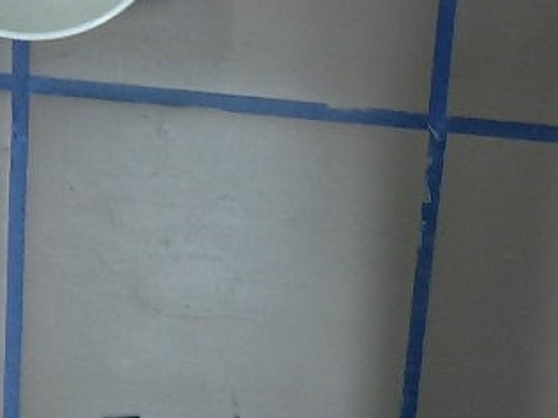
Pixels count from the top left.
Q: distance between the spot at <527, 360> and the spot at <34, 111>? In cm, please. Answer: Just about 32.6 centimeters.
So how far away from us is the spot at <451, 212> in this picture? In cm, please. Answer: I'd estimate 47.4 centimeters.
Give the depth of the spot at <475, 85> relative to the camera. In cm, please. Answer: Close to 45.5 centimeters.
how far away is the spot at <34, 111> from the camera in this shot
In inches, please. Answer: The depth is 18.9 inches.
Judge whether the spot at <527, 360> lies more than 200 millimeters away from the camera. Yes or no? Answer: yes
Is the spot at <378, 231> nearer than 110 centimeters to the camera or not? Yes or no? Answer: yes
